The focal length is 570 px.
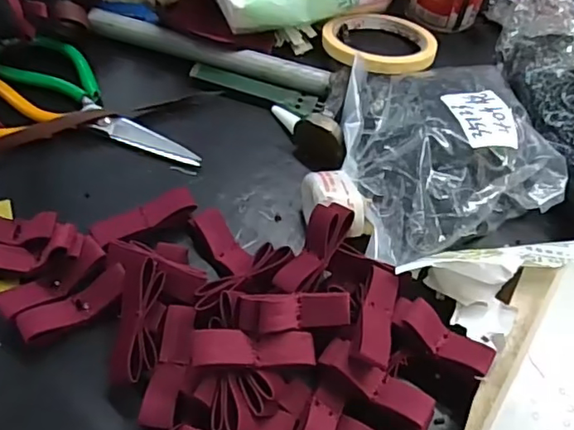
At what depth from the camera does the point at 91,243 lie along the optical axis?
0.35 metres

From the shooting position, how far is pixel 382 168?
15.23 inches

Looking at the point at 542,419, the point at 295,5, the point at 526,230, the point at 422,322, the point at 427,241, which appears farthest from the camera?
the point at 295,5

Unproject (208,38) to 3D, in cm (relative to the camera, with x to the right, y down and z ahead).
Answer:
(-6.1, -13.8, 44.1)

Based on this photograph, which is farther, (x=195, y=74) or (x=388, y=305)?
(x=195, y=74)

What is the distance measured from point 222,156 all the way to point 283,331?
16.2 centimetres

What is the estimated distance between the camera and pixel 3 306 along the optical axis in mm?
324

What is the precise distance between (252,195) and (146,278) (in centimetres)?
10.7

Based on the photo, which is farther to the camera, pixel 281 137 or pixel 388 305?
pixel 281 137

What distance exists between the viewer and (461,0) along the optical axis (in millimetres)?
470

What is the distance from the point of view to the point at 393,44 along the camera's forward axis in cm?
48.6

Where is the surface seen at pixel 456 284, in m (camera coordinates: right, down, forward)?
(0.105, 0.043, 0.349)

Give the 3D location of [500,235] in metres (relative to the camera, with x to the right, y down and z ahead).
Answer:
(0.149, 0.014, 0.391)

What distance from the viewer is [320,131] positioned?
1.300 feet

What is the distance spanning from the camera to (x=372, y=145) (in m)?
0.39

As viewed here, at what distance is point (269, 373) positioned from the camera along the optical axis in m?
0.30

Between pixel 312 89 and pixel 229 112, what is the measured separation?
0.07 meters

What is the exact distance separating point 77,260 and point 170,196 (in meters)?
0.07

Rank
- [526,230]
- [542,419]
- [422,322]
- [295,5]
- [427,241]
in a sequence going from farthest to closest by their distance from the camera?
[295,5] > [526,230] > [427,241] > [422,322] > [542,419]

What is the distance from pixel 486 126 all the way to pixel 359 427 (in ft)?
0.68

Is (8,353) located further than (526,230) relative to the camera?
No

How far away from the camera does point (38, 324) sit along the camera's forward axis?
32.4cm

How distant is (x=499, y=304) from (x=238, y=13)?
0.939ft
